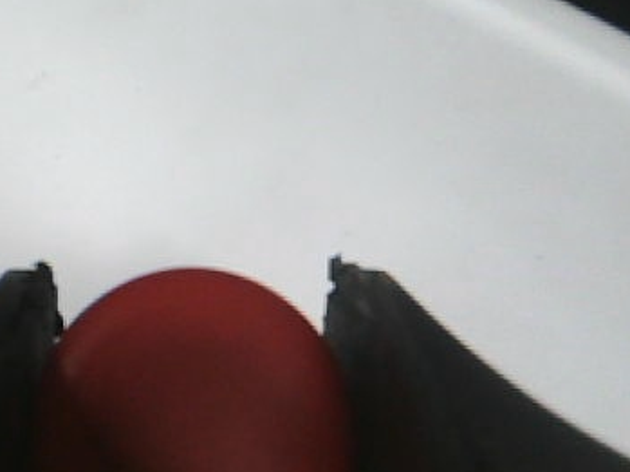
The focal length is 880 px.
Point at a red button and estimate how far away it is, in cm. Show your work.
Position in the image: (192, 456)
Opposite edges: (37, 434), (349, 434)
Size in pixels = 349 - 37 = 312 px
Actual size: about 3.6 cm
Distance from the camera = focal length * actual size / size in pixels = 880 * 3.6 / 312 = 10.2 cm
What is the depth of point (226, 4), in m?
0.23
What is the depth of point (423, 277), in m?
0.22
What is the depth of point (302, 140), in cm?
22.6
